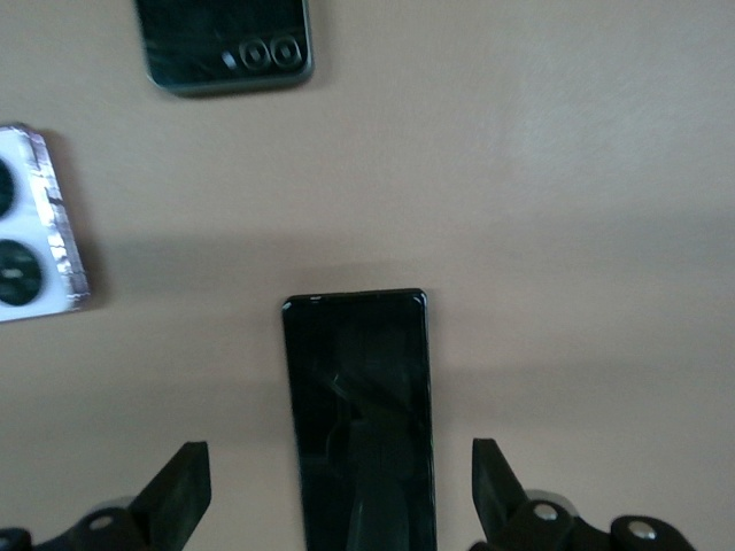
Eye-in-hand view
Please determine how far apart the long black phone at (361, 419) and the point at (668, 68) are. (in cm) 22.1 cm
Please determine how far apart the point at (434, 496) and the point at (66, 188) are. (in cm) 24.2 cm
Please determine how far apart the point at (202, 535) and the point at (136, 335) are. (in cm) 12.0 cm
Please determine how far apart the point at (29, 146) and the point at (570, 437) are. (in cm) 29.8 cm
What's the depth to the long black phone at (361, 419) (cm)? 22.9 cm
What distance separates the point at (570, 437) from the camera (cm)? 23.6 cm
